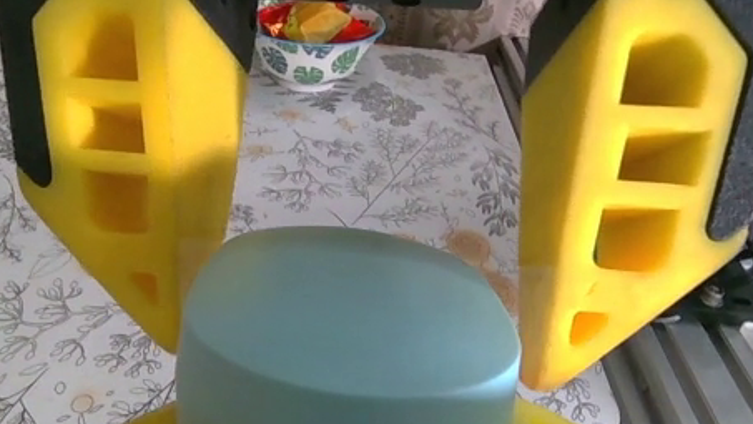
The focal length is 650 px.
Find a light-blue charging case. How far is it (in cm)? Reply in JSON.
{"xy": [344, 393], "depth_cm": 6.0}
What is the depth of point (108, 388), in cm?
28.1
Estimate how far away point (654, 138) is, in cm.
9.3
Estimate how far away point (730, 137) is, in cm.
8.9
